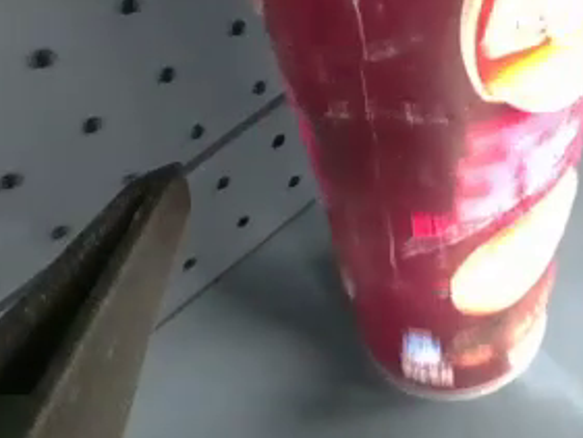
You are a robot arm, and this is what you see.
Does the back can at x=440, y=117 lie farther from the camera than pixel x=465, y=343? Reply YES or NO. -> NO
Does pixel x=57, y=432 lie farther from the camera than pixel x=490, y=405? Reply YES or NO. -> NO
Does pixel x=436, y=409 lie farther from the camera than pixel x=397, y=345? Reply YES or NO. -> YES
Does pixel x=131, y=98 lie beyond 10 centimetres of the camera? Reply YES or NO. -> YES
Say whether pixel x=503, y=353 is located less than 30 centimetres from the camera that shot this. Reply YES or NO. -> YES
